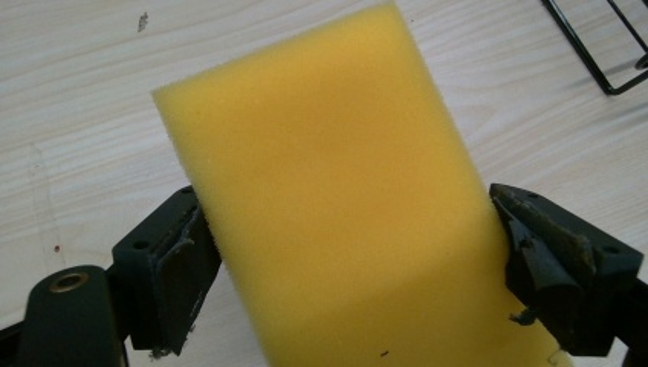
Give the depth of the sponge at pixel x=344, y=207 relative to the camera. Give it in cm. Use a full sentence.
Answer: The camera is separated from the sponge at pixel x=344, y=207 by 7.8 cm.
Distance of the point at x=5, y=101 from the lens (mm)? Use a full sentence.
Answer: The point at x=5, y=101 is at a depth of 203 mm.
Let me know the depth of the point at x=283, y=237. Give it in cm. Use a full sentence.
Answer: The z-distance from the camera to the point at x=283, y=237 is 7.7 cm.
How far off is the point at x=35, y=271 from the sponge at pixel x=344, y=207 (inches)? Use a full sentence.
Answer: The distance from the sponge at pixel x=344, y=207 to the point at x=35, y=271 is 7.5 in.
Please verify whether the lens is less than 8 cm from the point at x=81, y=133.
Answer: No
